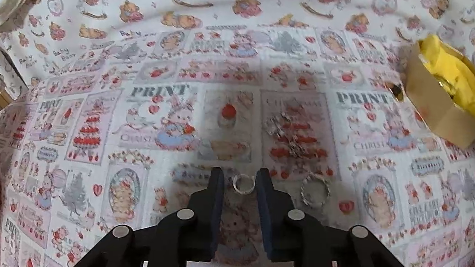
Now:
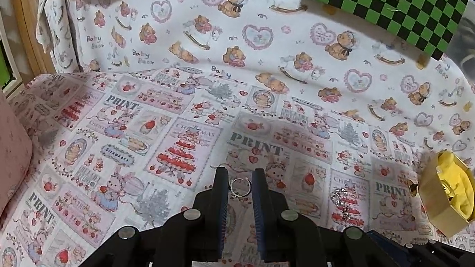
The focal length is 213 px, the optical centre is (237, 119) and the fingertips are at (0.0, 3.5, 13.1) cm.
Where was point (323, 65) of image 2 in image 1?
out of view
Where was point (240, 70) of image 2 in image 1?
[144, 22]
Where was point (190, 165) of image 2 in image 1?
[96, 139]
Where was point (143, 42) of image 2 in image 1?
[56, 40]
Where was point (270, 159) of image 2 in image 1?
[173, 102]
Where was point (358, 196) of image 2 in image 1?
[310, 117]
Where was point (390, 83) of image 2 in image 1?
out of view
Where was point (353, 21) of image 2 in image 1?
out of view
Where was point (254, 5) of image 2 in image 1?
out of view
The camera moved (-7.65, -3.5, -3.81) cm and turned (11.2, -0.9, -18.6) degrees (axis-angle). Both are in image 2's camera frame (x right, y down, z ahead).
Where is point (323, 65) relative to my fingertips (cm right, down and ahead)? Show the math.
Same point in image 1: out of view, so can't triangulate
Depth by eye ≈ 22.9 cm
Right of the camera ≈ 10.1 cm
Down from the camera ≈ -6.2 cm
Offset = (right, down, depth) − fingertips = (10.1, -6.2, 22.9) − (0.0, 3.5, 13.1) = (10.1, -9.7, 9.8) cm
Between the fingers? no
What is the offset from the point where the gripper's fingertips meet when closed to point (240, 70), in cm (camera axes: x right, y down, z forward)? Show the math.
Same point in image 1: (144, 22)
Lens distortion: too large to triangulate
Depth by eye ≈ 27.4 cm
Right of the camera ≈ 0.5 cm
Down from the camera ≈ -6.5 cm
Offset = (right, down, depth) − fingertips = (0.5, -6.5, 27.4) − (0.0, 3.5, 13.1) = (0.5, -10.0, 14.3) cm
Between the fingers? no
